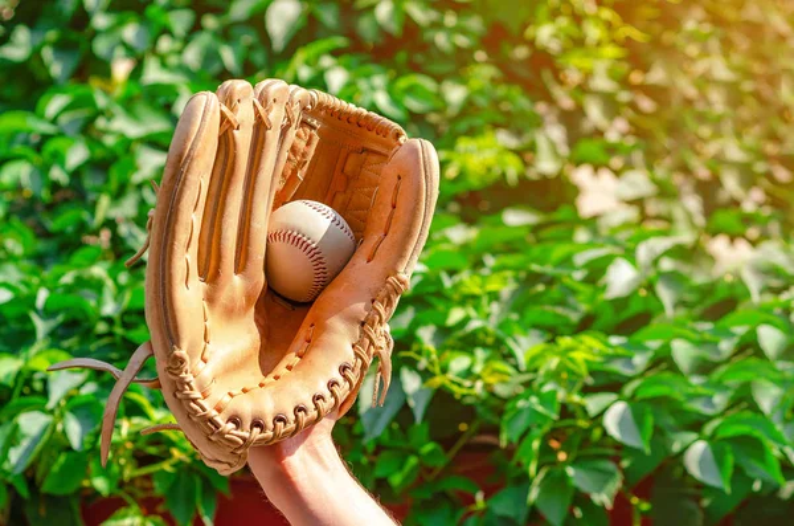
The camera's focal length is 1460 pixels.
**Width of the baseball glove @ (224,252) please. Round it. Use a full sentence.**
The true width of the baseball glove @ (224,252) is 19 cm.

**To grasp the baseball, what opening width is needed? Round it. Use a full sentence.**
Side to side, the width of the baseball is about 8 cm.

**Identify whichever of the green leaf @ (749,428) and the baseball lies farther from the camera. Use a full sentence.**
Of the green leaf @ (749,428) and the baseball, the one with the larger depth is the green leaf.

